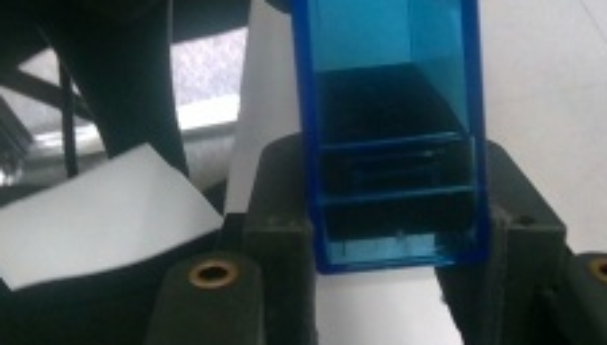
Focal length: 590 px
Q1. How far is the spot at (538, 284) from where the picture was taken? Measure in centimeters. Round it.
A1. That's 8 cm.

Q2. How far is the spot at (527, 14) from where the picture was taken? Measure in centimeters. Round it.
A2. That's 32 cm.

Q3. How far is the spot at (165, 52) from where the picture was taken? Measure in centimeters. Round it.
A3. That's 43 cm.

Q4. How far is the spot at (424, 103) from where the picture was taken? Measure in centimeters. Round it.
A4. That's 8 cm.

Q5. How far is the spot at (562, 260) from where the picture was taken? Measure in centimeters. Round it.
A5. That's 7 cm.

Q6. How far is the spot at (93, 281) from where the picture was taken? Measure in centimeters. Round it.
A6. That's 28 cm.

